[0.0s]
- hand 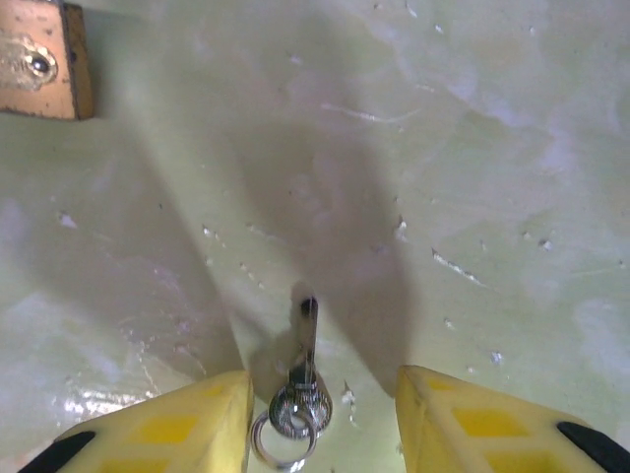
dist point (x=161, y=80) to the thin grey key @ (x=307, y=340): 79 millimeters
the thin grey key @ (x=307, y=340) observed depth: 97 millimeters
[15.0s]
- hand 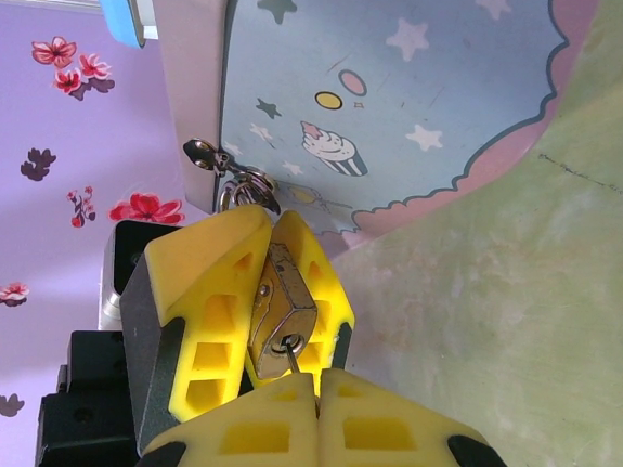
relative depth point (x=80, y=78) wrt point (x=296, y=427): 649 millimeters
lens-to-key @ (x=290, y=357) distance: 116 millimeters
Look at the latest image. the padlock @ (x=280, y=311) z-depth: 108 millimeters
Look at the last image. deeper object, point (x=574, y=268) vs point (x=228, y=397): point (x=574, y=268)
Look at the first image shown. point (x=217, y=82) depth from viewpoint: 102 millimeters
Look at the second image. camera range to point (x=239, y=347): 117 millimeters
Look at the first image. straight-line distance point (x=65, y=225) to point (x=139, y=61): 48 millimeters
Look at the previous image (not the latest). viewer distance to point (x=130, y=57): 103 millimeters
